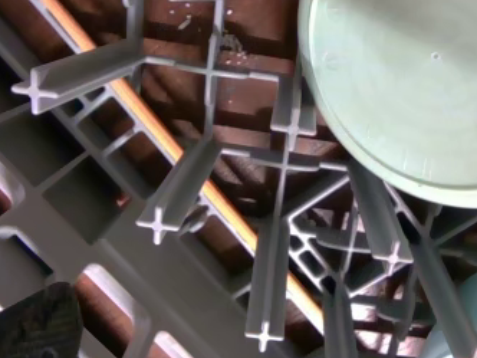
- fingers to the wooden stick forward along the gripper's axis: 4.6 inches
